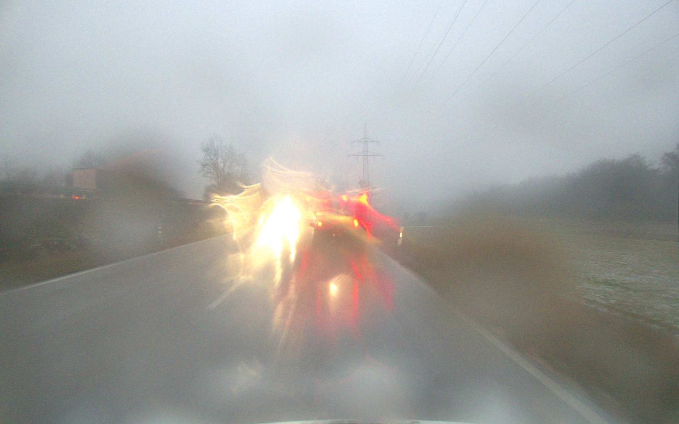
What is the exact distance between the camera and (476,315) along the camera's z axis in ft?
28.5

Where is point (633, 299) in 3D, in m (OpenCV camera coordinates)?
(14.64, 4.41, 28.96)

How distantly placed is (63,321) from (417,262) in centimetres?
1061

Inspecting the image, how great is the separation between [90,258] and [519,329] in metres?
14.0

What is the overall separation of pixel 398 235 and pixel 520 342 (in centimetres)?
1635

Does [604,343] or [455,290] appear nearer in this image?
[604,343]

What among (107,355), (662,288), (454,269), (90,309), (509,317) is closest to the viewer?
(107,355)

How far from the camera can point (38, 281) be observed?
11.8 metres

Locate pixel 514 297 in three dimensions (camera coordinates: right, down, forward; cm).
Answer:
(276, 138, 930)

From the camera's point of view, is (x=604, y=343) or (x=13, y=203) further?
(x=13, y=203)

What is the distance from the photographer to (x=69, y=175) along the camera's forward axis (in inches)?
2499

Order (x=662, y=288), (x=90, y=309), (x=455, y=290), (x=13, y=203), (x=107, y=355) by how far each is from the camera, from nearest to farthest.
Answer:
(x=107, y=355)
(x=90, y=309)
(x=455, y=290)
(x=13, y=203)
(x=662, y=288)

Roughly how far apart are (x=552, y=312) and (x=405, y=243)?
1481 centimetres

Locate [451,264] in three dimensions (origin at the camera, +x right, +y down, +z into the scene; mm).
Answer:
(2833, 1431, 15218)

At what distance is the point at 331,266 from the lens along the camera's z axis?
56.6ft

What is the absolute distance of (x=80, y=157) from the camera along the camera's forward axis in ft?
209

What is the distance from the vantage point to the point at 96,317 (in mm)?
8055

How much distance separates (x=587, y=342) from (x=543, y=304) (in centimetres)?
199

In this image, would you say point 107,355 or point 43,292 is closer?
point 107,355

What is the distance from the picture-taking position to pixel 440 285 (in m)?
11.6

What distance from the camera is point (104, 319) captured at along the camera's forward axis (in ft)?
26.4

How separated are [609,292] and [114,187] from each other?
52.9 meters

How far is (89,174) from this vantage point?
63568 millimetres
